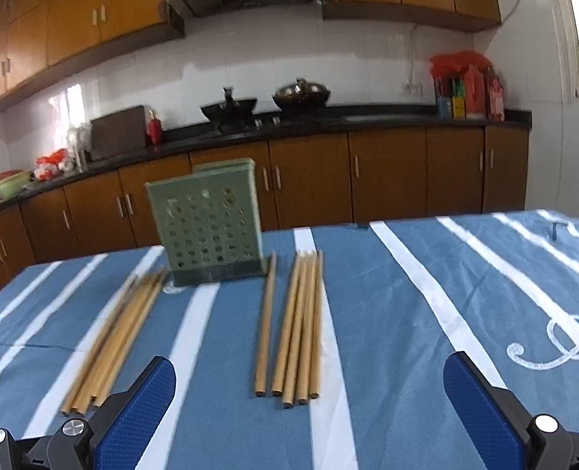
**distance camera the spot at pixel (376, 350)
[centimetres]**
That's 25.7 centimetres.

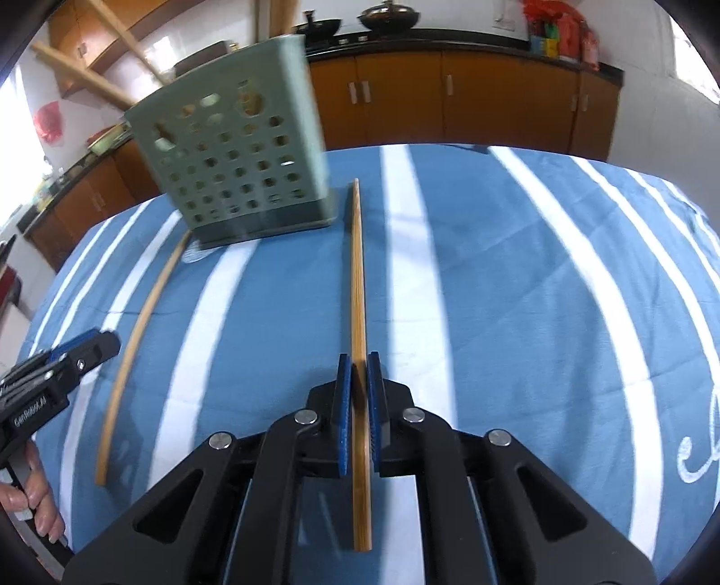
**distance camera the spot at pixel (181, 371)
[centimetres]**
That's 14.0 centimetres.

